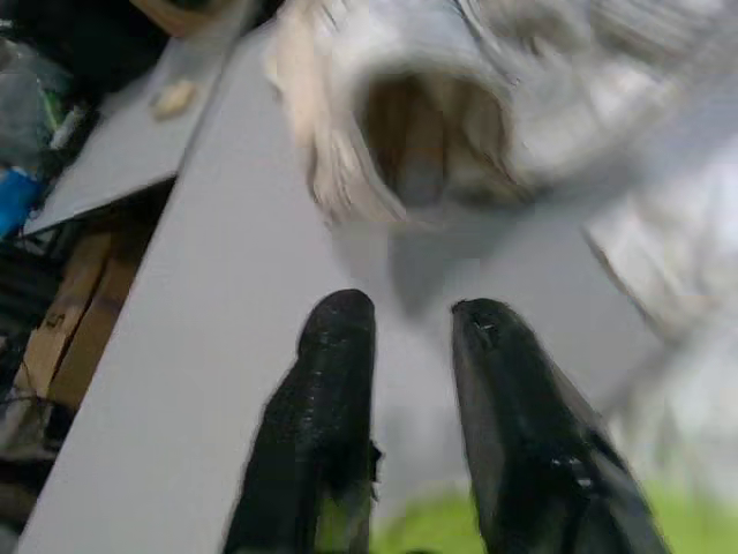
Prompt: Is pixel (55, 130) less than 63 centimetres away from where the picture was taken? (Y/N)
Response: N.

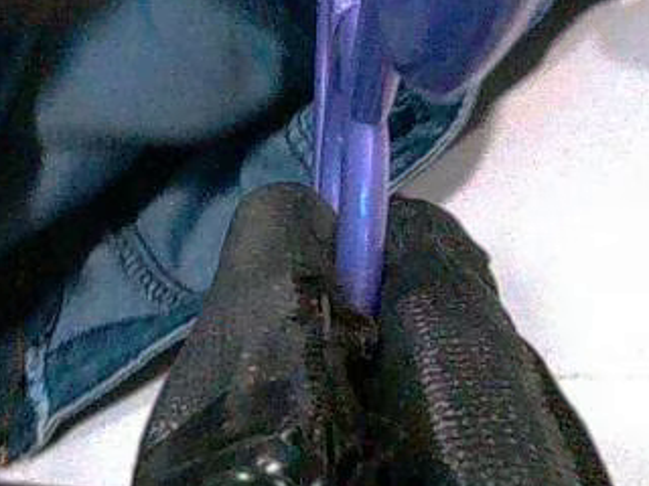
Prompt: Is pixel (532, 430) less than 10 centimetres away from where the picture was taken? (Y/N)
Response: Y.

